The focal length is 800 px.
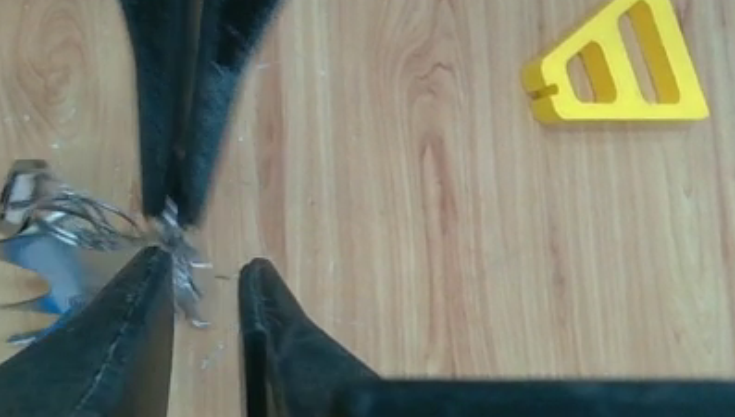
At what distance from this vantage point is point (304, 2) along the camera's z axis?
38.9 cm

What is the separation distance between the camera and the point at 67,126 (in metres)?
0.317

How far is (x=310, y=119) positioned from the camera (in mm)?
383

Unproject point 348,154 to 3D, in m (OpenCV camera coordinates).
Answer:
(-0.011, -0.027, 0.394)

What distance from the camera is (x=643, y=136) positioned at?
51.3 cm

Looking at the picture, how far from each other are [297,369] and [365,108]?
1.050 ft

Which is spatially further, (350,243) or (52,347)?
(350,243)

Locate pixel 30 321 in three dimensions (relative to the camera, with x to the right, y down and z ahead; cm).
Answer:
(-13.4, 4.5, 30.0)

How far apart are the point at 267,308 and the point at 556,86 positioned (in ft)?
1.218

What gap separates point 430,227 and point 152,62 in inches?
12.00

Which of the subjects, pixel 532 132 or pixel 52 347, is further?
pixel 532 132

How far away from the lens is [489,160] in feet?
1.454

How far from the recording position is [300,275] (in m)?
0.371

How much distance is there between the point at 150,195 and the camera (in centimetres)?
14.0

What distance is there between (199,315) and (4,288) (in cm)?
8.3

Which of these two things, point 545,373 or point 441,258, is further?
point 545,373

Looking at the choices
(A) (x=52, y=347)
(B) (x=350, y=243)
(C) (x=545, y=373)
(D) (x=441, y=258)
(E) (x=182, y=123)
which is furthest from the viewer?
(C) (x=545, y=373)

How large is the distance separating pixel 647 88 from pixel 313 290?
0.266 metres

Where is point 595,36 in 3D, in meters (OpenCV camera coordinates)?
(0.128, -0.099, 0.478)

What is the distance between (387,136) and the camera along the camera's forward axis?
40.8 centimetres

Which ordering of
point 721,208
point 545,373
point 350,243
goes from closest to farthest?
1. point 350,243
2. point 545,373
3. point 721,208

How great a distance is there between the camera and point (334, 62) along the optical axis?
1.297ft

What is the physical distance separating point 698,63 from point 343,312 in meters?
0.317
